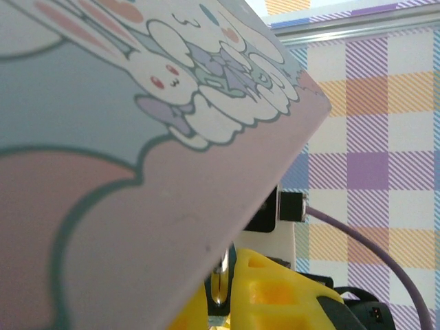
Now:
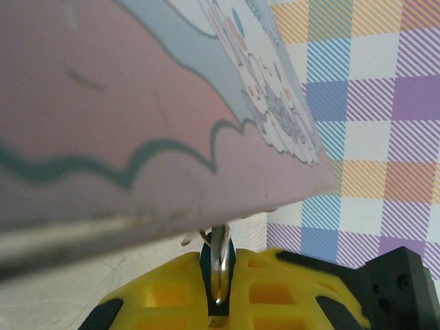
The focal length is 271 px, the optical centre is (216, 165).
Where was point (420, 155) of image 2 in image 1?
[374, 220]
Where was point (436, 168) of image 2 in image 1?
[388, 232]
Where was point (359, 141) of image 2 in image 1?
[322, 207]
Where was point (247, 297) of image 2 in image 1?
on the gripper
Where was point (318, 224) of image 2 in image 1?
hidden
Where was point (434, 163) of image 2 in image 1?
[386, 228]
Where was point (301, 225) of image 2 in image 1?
hidden
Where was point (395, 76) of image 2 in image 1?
[346, 152]
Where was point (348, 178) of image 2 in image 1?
[314, 241]
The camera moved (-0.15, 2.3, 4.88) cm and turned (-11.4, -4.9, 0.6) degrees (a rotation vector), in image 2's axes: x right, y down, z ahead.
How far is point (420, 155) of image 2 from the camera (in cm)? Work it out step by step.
In image 1: (374, 220)
Lens distortion: small
Corrected for the turn = (374, 220) rotated by (11.4, 4.9, -0.6) degrees = (403, 165)
Shift in x = 403 - 420 = -17 px
Pixels from centre = 403 - 216 = 187 px
Depth = (focal length * move right - pixels from centre * move ahead) / shift = (271 * (-0.15) - 187 * 4.88) / (-17) = (-40.65 - 912.56) / (-17) = -953.21 / (-17) = 56.1 cm
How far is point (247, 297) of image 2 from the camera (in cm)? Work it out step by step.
In image 1: it moves with the camera, so can't triangulate
Estimated depth ~ 6.5 cm
